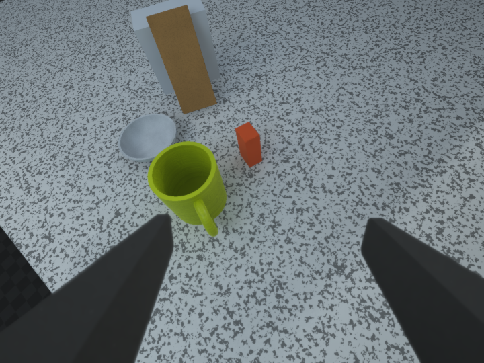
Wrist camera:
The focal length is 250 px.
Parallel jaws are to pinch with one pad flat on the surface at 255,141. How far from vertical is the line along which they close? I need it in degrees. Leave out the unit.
89
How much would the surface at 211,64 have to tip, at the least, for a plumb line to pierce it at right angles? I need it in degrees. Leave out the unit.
90
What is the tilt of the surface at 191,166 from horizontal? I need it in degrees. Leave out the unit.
88
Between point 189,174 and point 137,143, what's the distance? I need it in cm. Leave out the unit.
11.2
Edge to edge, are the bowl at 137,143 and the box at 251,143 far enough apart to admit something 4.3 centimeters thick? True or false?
True
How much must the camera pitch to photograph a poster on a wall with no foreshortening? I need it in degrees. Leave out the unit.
60
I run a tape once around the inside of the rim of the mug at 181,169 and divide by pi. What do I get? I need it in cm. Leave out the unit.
6.2
